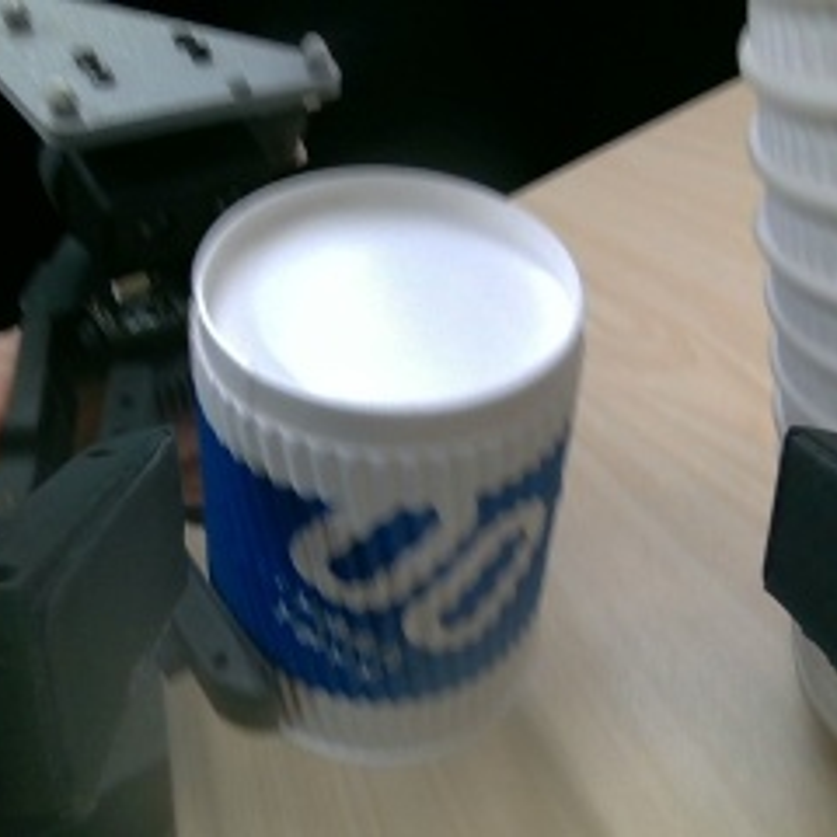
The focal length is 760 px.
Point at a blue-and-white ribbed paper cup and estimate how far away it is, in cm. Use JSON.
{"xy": [388, 287], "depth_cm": 11.0}
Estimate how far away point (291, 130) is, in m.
0.184
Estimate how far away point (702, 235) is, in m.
0.397
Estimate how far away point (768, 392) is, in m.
0.295
